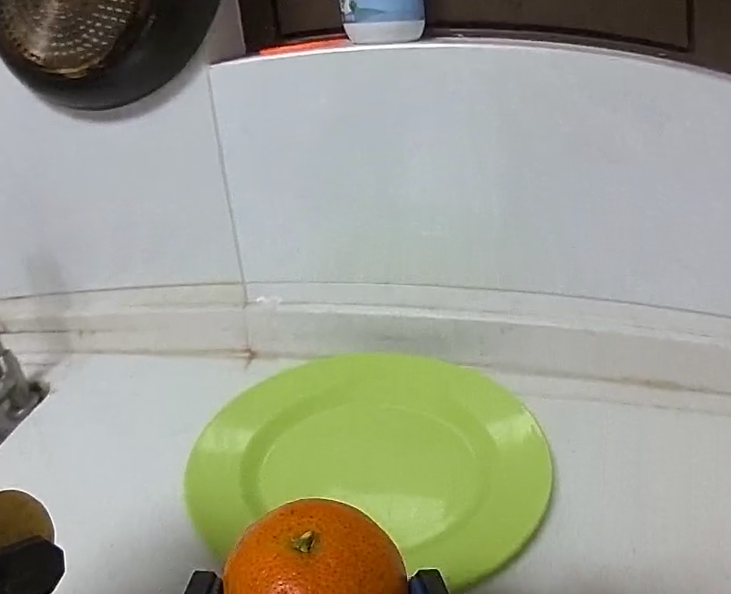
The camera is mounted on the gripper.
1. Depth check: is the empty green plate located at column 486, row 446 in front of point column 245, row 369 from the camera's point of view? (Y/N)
Y
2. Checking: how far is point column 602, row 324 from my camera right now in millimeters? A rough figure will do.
397
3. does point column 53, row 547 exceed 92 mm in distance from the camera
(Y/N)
Y
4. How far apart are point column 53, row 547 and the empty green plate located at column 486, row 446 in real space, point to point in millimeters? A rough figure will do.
260
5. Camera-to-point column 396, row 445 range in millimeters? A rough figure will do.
340
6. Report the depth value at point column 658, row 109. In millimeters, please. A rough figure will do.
329
